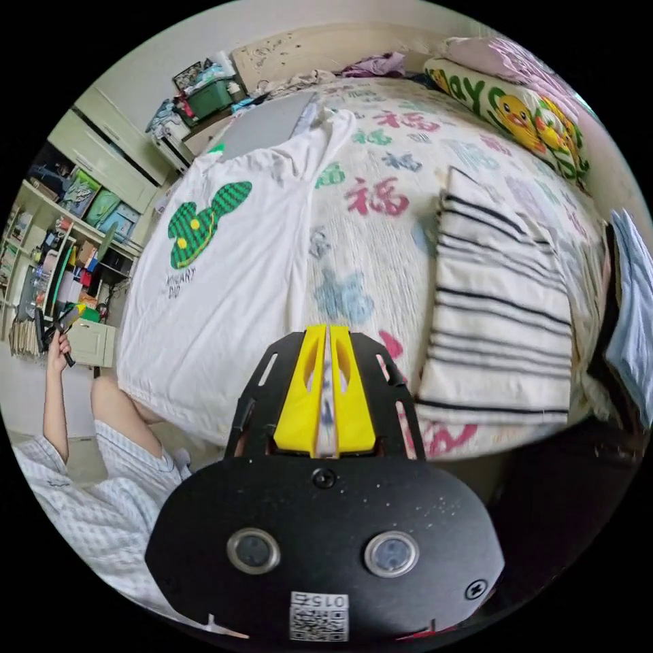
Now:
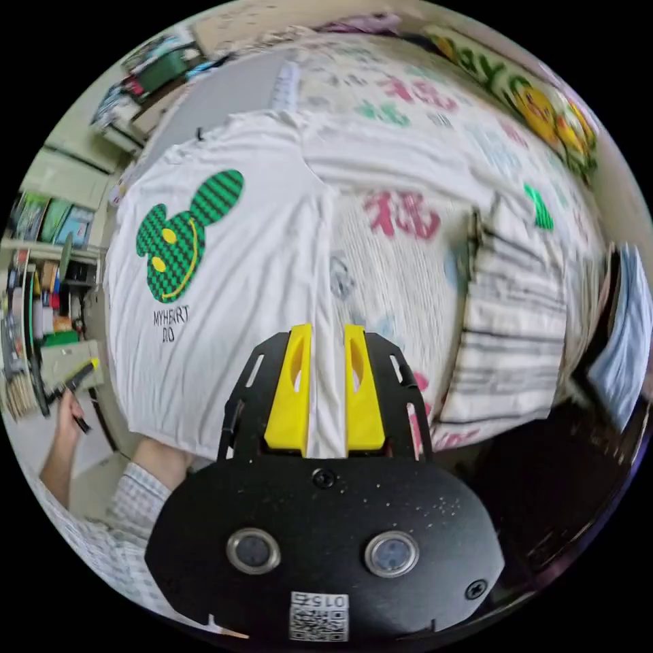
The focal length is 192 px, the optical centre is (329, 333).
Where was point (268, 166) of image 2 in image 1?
[277, 174]
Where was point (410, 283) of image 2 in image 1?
[378, 249]
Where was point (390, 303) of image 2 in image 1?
[359, 261]
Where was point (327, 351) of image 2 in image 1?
[294, 304]
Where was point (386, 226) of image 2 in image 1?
[361, 207]
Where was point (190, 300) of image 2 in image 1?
[197, 265]
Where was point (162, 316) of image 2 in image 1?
[173, 279]
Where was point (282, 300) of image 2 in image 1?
[265, 262]
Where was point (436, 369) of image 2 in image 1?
[410, 335]
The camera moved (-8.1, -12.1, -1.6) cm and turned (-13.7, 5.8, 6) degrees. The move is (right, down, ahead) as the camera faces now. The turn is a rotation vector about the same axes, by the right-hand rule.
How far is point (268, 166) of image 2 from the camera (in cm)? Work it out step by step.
In image 1: (277, 174)
Lens distortion: too large to triangulate
Depth by eye ≈ 23.8 cm
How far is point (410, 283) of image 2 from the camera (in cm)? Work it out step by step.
In image 1: (378, 249)
Lens distortion: too large to triangulate
Depth by eye ≈ 24.6 cm
